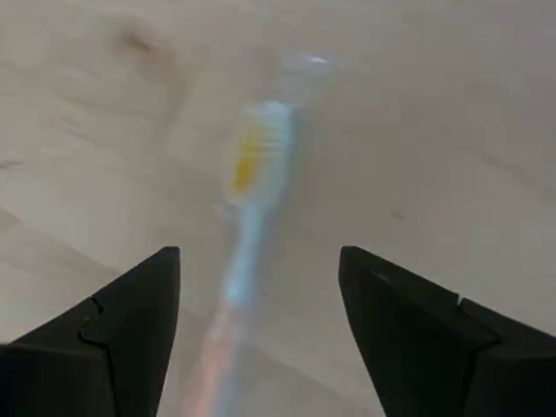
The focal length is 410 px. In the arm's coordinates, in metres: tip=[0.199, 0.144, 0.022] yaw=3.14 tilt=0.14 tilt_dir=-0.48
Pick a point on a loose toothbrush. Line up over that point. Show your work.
Loose toothbrush: at (243, 221)
Where the gripper would land: (263, 213)
Gap right in the image ≈ -0.006 m
Gap up in the image ≈ -0.003 m
Image right, in the arm's axes = (cos(yaw), sin(yaw)) = (cos(3.14), sin(3.14)) = (-1.000, 0.002)
Image up, in the arm's axes = (-sin(yaw), cos(yaw)) = (-0.002, -1.000)
Move = gap right × image right + gap up × image up = -0.006 × (-1.000, 0.002) + (-0.003) × (-0.002, -1.000) = (0.006, 0.003) m
Target = tip + move = (0.199, 0.144) + (0.006, 0.003) = (0.205, 0.147) m
Length of the move = √(0.006² + 0.003²) = 0.007 m
Lined up before the move (within 0.02 m)? 0.007 < 0.02, so yes
